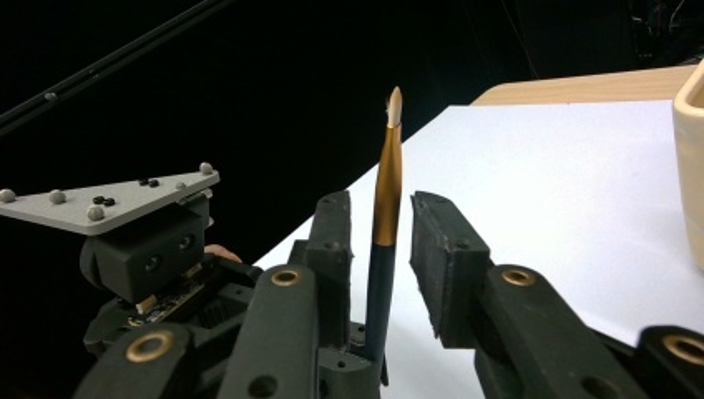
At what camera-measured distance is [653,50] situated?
1.391 m

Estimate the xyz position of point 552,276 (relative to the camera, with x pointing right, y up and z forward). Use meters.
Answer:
(0.139, -0.054, 0.249)

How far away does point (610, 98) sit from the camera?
1.353 feet

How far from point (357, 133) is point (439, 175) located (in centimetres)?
95.0

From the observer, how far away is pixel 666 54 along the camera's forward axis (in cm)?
135.5

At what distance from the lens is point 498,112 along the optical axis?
48.5 centimetres

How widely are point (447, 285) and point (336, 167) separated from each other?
1258 millimetres

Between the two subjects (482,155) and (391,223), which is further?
(482,155)

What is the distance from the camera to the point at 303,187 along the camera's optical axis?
1.268 m

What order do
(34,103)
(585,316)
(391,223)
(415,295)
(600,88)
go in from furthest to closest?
(34,103) → (600,88) → (415,295) → (585,316) → (391,223)

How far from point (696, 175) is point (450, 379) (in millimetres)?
169

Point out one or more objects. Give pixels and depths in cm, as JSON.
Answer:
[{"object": "thin paintbrush", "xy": [382, 190], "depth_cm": 9.7}]

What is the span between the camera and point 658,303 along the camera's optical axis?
0.661 feet

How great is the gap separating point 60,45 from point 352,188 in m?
0.883

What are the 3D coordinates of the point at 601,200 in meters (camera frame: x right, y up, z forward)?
(0.195, -0.001, 0.279)

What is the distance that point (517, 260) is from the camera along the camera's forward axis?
0.276 metres

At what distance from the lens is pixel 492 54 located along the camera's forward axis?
1396 millimetres

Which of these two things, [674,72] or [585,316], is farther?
[674,72]
